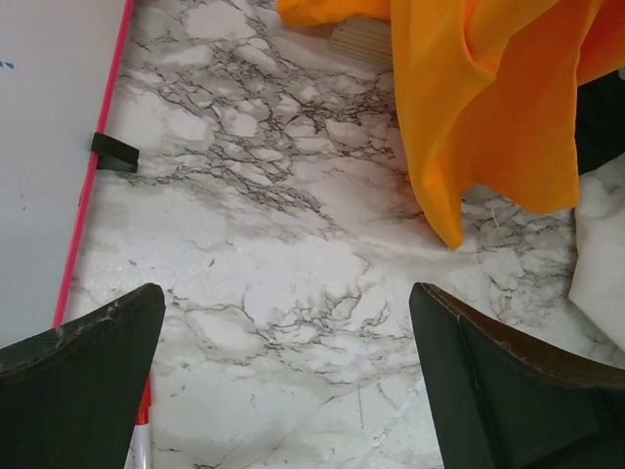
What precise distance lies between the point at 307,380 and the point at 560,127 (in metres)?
0.232

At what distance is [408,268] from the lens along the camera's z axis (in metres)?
0.361

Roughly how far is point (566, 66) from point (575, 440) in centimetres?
19.2

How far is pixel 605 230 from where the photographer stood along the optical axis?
42.9cm

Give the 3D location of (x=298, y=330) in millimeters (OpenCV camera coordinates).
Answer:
(-11, 73, 321)

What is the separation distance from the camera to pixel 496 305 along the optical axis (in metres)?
0.377

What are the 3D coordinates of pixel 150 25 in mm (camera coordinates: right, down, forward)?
(-133, -172, 346)

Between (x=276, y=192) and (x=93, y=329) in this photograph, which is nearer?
(x=93, y=329)

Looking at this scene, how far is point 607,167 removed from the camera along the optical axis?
45.4 centimetres

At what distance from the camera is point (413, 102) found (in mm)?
190

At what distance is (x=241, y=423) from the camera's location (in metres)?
0.294

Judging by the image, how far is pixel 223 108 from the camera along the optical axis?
0.347 meters

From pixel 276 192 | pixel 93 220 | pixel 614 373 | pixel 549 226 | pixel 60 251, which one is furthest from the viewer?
pixel 549 226

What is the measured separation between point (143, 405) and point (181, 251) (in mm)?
107

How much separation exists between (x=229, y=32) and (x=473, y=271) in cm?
30.0

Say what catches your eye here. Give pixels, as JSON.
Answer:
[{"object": "orange shorts", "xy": [498, 107]}]

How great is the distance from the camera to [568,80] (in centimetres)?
20.2

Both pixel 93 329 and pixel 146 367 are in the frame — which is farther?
pixel 146 367
